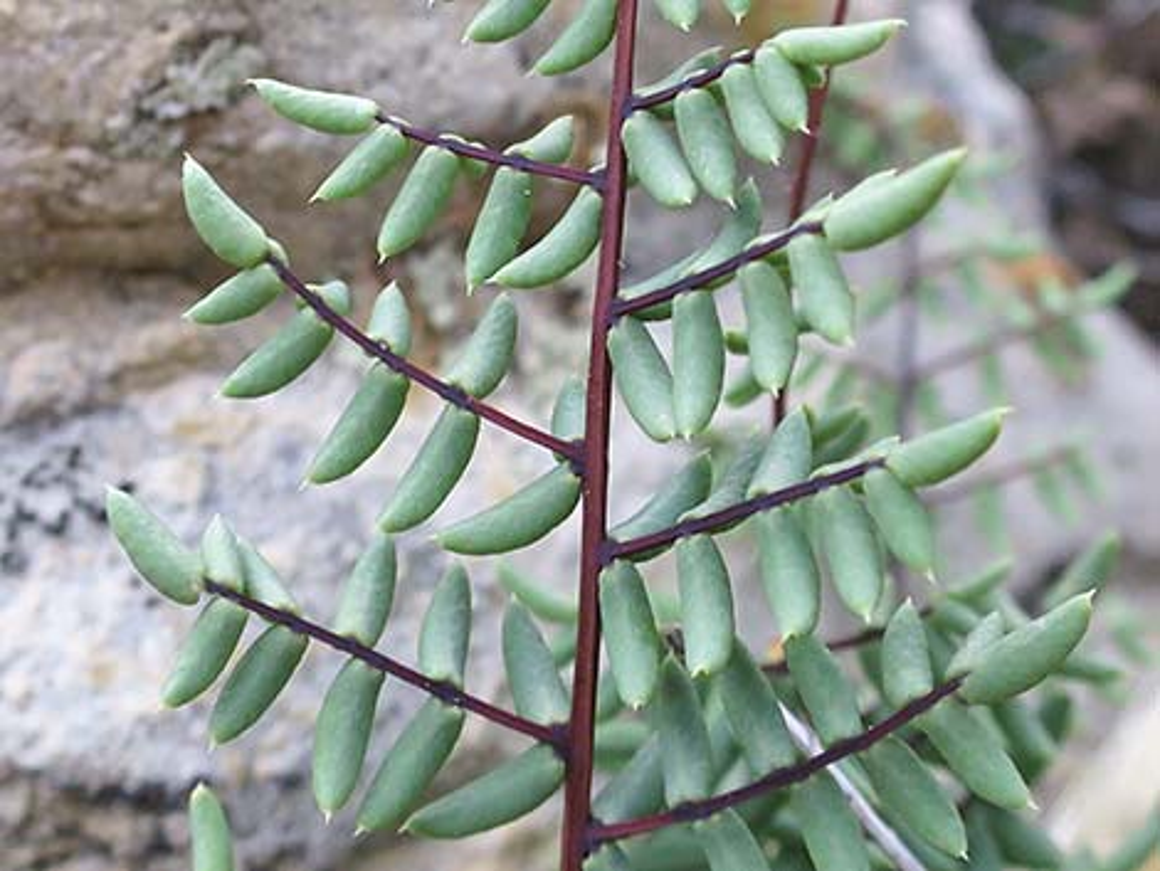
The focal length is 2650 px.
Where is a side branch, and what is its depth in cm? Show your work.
Pixel: (778, 773)
Opposite edges: (596, 842), (956, 689)
Size in pixels = √((956 − 596)² + (842 − 689)²) = 391 px
Physical size ≈ 2.2 cm
Depth = focal length × physical size ÷ size in pixels = 2650 × 2.2 ÷ 391 = 14.9 cm
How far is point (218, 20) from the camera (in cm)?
19.9
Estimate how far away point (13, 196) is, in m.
0.197
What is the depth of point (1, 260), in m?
0.201
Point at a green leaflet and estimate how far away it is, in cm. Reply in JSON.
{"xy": [492, 798], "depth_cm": 15.6}
